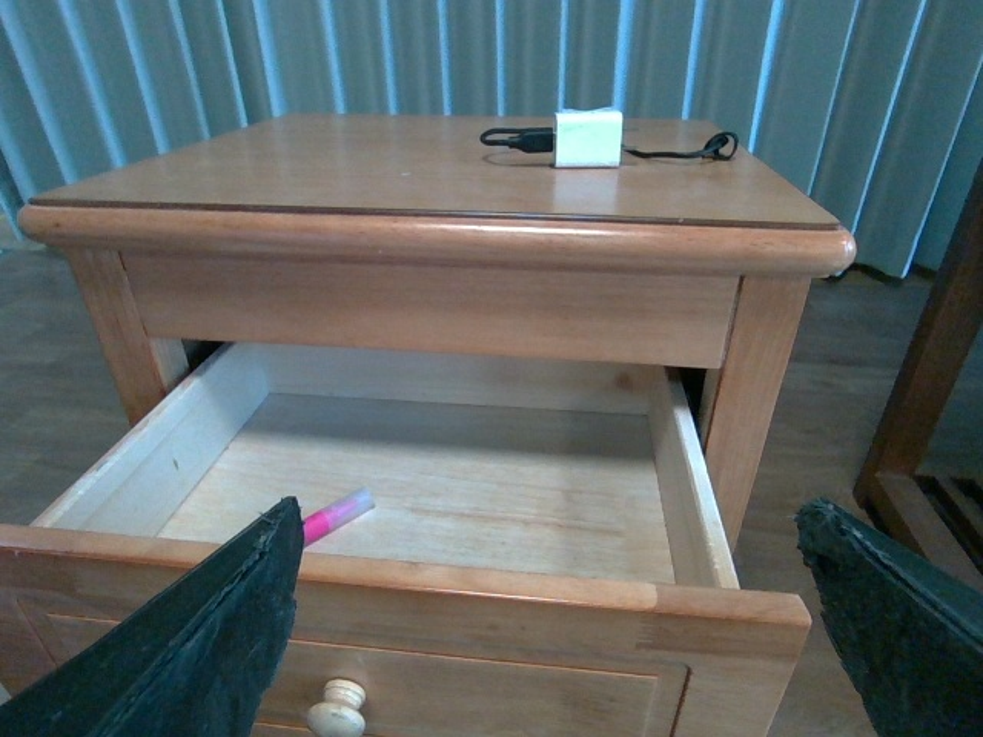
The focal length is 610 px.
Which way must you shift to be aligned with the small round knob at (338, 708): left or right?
left
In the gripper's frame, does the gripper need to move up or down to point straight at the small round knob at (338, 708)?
down
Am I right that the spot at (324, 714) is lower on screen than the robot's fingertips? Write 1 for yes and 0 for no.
1
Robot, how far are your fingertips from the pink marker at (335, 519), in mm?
about 337 mm
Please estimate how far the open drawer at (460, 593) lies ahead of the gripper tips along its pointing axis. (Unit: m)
about 0.087 m
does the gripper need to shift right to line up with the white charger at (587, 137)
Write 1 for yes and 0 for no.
1
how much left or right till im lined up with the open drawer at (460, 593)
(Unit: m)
0.021 m to the left
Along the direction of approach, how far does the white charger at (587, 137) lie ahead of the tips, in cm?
about 38.9 cm
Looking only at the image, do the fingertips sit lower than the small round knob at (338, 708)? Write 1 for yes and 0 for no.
0
